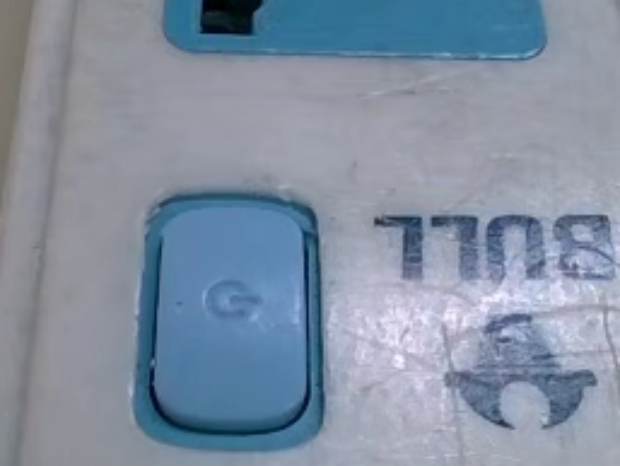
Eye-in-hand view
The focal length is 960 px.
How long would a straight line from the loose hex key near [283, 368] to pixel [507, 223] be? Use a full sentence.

I'd need a view that shows the loose hex key, and this one doesn't.

Pixel [165, 184] — depth? Tell me briefly.

About 7.4 cm from the camera.

How far off is pixel [78, 380] from whoever took this picture? Tell me briefly.

Somewhere near 6.5 cm.

Report the depth value at the blue switch. Tell me briefly.

I'd estimate 6.8 cm.

